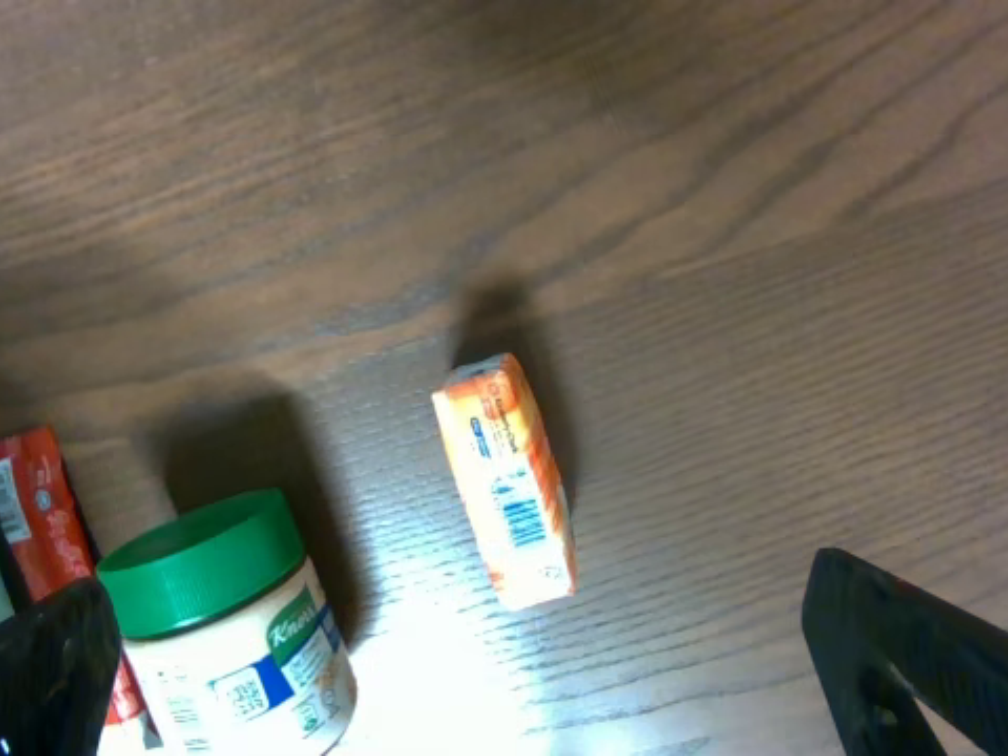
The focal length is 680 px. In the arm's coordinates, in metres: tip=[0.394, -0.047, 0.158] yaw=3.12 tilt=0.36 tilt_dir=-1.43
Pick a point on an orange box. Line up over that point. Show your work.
Orange box: at (494, 437)
Where the gripper would land: (467, 462)
Error right in the picture ≈ 0.008 m
Error up in the picture ≈ 0.008 m
Picture right, in the arm's axes = (cos(yaw), sin(yaw)) = (cos(3.12), sin(3.12)) = (-1.000, 0.022)
Picture up, in the arm's axes = (-sin(yaw), cos(yaw)) = (-0.022, -1.000)
Move = error right × picture right + error up × picture up = 0.008 × (-1.000, 0.022) + 0.008 × (-0.022, -1.000) = (-0.008, -0.008) m
New position = tip + move = (0.394, -0.047) + (-0.008, -0.008) = (0.386, -0.055) m
Distance to move = √((-0.008)² + (-0.008)²) = 0.011 m
Lined up to begin with (within 0.02 m)? 0.011 < 0.02, so yes
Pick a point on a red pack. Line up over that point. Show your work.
Red pack: at (17, 463)
Where the gripper would land: (467, 462)
Error right in the picture ≈ -0.179 m
Error up in the picture ≈ -0.014 m
Picture right, in the arm's axes = (cos(yaw), sin(yaw)) = (cos(3.12), sin(3.12)) = (-1.000, 0.022)
Picture up, in the arm's axes = (-sin(yaw), cos(yaw)) = (-0.022, -1.000)
Move = error right × picture right + error up × picture up = -0.179 × (-1.000, 0.022) + (-0.014) × (-0.022, -1.000) = (0.179, 0.010) m
New position = tip + move = (0.394, -0.047) + (0.179, 0.010) = (0.573, -0.037) m
Distance to move = √(0.179² + 0.010²) = 0.179 m
Lined up to begin with (within 0.02 m)? 0.179 ≥ 0.02, so no
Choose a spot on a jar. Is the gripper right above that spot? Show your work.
Jar: at (232, 639)
Where the gripper would land: (467, 462)
Error right in the picture ≈ -0.072 m
Error up in the picture ≈ -0.056 m
Picture right, in the arm's axes = (cos(yaw), sin(yaw)) = (cos(3.12), sin(3.12)) = (-1.000, 0.022)
Picture up, in the arm's axes = (-sin(yaw), cos(yaw)) = (-0.022, -1.000)
Move = error right × picture right + error up × picture up = -0.072 × (-1.000, 0.022) + (-0.056) × (-0.022, -1.000) = (0.073, 0.054) m
New position = tip + move = (0.394, -0.047) + (0.073, 0.054) = (0.467, 0.007) m
Distance to move = √(0.073² + 0.054²) = 0.091 m
Lined up (within 0.02 m)? 0.091 ≥ 0.02, so no
